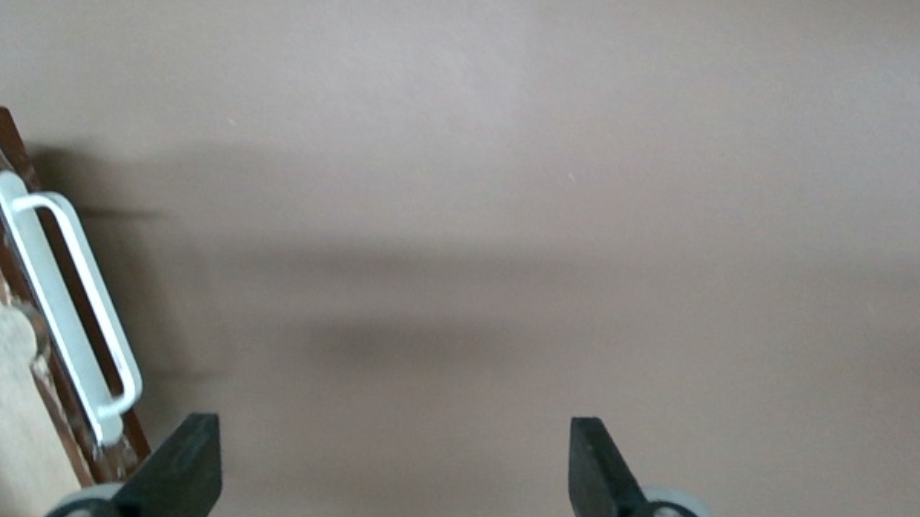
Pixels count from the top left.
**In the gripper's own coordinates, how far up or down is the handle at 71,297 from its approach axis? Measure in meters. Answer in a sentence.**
The gripper's vertical error to the handle at 71,297, expressed in its own frame, is 0.061 meters down.

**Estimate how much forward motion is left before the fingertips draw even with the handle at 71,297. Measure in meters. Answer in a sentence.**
The gripper's remaining advance to be level with the handle at 71,297 is 0.268 meters.

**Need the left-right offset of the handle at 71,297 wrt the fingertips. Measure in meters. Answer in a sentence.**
The arm's lateral step to align the jaws with the handle at 71,297 is 0.255 meters left.

